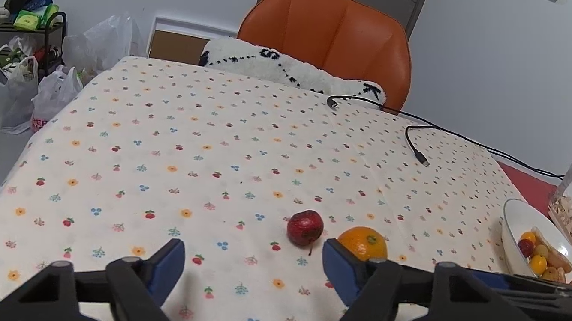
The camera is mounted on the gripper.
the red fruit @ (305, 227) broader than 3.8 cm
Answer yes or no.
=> no
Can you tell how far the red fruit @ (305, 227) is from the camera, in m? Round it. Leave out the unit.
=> 0.21
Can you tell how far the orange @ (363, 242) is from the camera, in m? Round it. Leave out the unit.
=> 0.20
